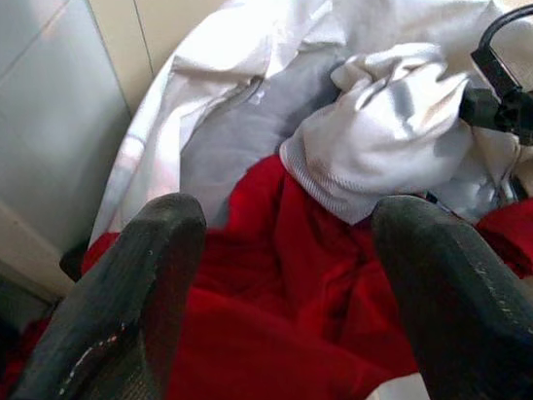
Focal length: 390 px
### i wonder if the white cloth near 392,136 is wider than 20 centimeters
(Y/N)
N

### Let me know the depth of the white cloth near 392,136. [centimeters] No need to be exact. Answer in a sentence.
The camera depth at the white cloth near 392,136 is 29 centimeters.

